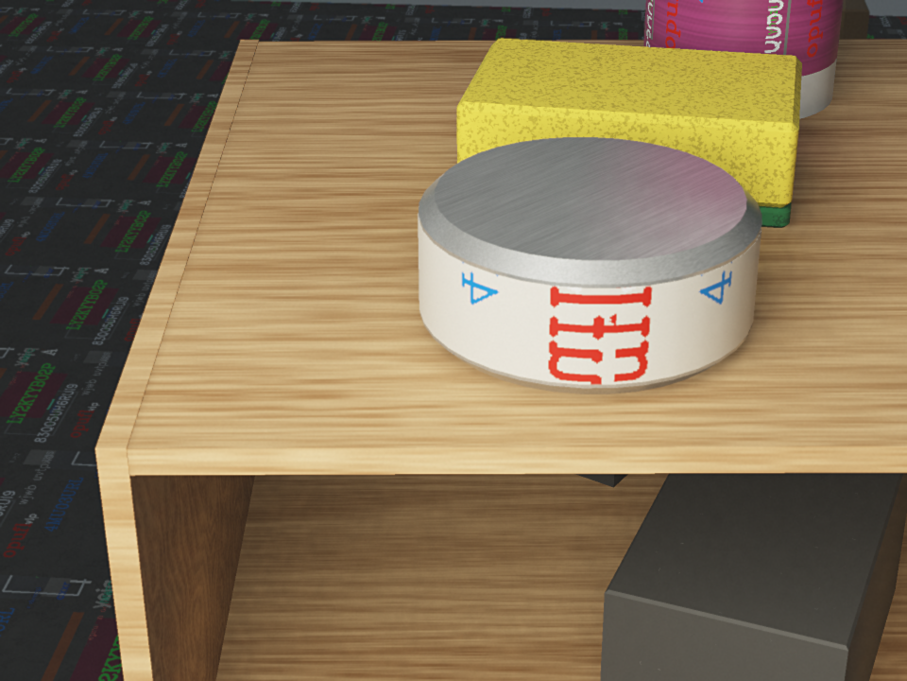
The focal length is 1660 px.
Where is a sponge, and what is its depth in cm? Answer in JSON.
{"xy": [646, 105], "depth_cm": 47.7}
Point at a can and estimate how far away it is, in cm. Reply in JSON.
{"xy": [588, 264], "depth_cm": 37.8}
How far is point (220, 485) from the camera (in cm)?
52.3
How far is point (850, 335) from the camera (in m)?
0.420
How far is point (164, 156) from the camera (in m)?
3.974
